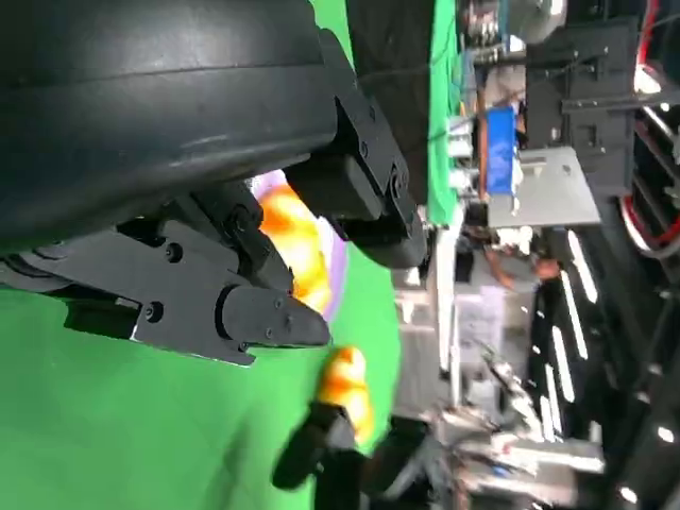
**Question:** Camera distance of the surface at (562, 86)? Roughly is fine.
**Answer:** 2.15 m

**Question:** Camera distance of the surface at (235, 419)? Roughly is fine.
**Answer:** 0.28 m

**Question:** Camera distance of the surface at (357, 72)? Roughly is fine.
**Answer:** 1.02 m

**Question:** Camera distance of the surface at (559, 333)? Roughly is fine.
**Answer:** 5.37 m

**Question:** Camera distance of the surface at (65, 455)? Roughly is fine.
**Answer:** 0.16 m

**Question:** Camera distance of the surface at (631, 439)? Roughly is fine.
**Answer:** 4.67 m

